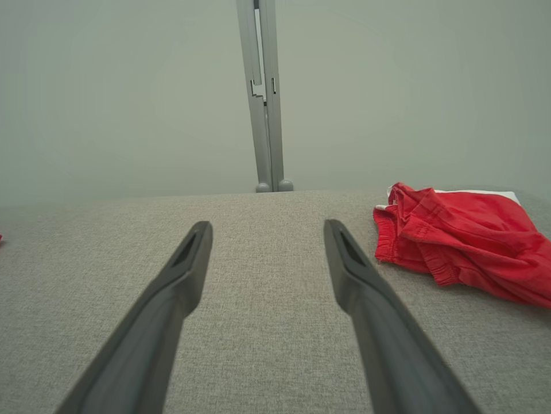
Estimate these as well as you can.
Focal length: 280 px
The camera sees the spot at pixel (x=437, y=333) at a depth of 22.4 centimeters.
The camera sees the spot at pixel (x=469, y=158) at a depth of 68.6 centimeters.
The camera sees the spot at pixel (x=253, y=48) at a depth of 57.8 centimeters.
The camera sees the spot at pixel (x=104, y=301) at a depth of 25.5 centimeters.
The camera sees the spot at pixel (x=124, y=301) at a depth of 25.2 centimeters.
